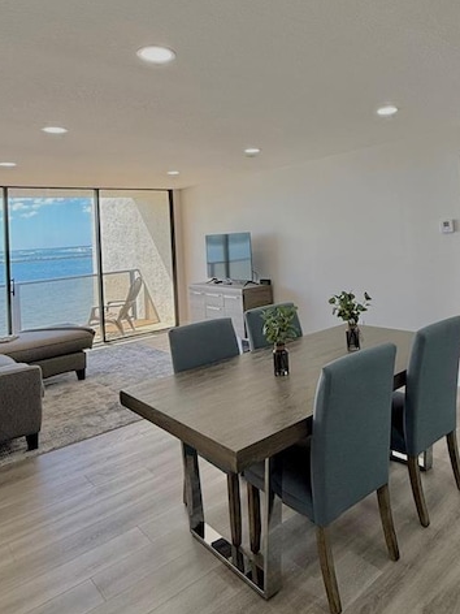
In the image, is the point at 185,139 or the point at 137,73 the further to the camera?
the point at 185,139

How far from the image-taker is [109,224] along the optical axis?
7.56 metres

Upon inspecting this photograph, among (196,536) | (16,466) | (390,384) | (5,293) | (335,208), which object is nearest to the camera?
(390,384)

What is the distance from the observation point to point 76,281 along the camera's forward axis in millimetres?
7393

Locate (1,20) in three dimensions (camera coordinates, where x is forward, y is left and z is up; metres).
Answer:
(1.67, 0.87, 1.12)

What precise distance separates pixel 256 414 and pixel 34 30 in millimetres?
1834

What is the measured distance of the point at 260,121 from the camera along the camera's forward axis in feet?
10.5

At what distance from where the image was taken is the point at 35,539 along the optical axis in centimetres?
279

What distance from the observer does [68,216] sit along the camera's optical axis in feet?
23.8

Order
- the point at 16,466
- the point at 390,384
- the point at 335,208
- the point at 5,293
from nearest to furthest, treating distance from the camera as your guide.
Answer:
1. the point at 390,384
2. the point at 16,466
3. the point at 335,208
4. the point at 5,293

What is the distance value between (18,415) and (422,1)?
3775 mm

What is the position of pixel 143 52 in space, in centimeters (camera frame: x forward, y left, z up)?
(194, 40, 120)

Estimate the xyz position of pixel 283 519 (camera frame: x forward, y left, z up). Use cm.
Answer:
(269, -33, -111)

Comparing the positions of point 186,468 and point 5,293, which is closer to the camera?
point 186,468

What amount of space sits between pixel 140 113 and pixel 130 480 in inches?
94.5

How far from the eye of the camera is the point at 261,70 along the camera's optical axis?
2.16m

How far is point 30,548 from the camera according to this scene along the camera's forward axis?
8.95 ft

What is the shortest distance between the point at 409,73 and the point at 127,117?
6.41 feet

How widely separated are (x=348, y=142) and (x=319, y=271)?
5.48 ft

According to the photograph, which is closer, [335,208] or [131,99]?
[131,99]

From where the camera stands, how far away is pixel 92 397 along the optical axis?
4.96 metres

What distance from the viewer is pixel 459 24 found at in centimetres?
157

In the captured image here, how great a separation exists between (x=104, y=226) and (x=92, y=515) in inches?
210
